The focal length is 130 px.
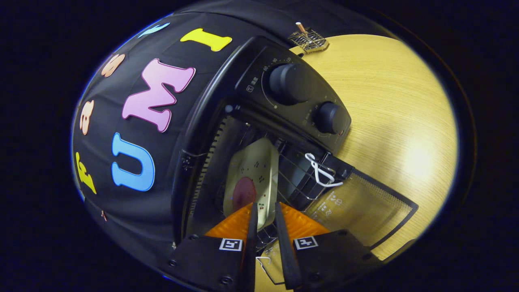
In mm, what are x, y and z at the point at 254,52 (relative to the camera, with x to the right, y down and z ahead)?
(-6, -77, 66)

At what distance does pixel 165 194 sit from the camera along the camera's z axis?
0.535m

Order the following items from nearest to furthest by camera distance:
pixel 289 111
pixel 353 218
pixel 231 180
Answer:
pixel 289 111, pixel 353 218, pixel 231 180

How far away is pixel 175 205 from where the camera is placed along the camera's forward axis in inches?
3.45

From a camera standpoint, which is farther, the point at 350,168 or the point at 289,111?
the point at 350,168

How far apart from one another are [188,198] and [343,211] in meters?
0.186

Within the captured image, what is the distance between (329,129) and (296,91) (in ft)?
0.194

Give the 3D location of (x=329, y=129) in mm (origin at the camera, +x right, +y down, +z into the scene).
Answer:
(65, -25, 117)

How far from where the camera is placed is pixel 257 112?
0.090 metres

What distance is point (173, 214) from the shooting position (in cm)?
9.1

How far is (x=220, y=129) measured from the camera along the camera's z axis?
0.086 m

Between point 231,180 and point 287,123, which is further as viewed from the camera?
point 231,180

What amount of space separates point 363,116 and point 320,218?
19.3 centimetres

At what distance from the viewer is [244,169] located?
21.1cm

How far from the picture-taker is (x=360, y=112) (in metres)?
0.163

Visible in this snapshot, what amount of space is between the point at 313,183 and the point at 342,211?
0.069 m

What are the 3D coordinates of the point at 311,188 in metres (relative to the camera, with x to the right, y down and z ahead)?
(0.060, 0.052, 0.153)

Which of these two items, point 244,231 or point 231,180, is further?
point 231,180

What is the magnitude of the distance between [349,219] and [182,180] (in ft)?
0.653

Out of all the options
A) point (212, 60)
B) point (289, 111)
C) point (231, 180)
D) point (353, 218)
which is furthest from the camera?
point (212, 60)

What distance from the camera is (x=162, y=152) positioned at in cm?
50.3

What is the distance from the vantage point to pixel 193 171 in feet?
0.273

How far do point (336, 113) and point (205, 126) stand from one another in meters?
0.113
